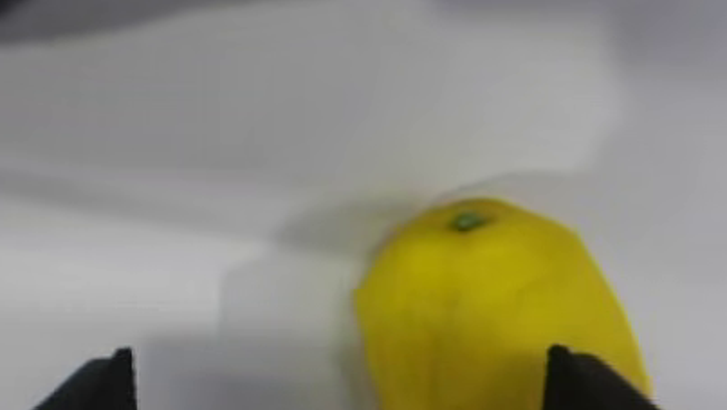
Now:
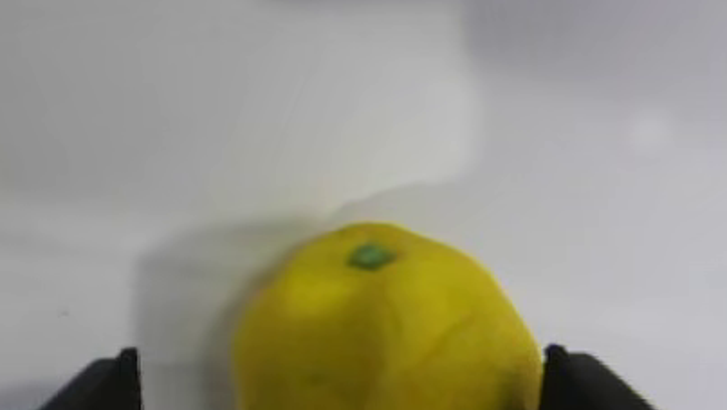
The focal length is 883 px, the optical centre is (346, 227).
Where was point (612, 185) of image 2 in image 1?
[706, 185]
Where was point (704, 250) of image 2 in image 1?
out of view
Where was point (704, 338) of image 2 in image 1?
out of view
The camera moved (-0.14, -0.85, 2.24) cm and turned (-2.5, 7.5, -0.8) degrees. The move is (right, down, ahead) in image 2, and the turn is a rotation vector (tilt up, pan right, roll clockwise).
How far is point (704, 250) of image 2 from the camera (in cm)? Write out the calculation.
In image 1: out of view, so can't triangulate
Estimated depth ≈ 20.0 cm
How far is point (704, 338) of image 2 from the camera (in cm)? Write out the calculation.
In image 1: out of view, so can't triangulate
Estimated depth ≈ 20.7 cm
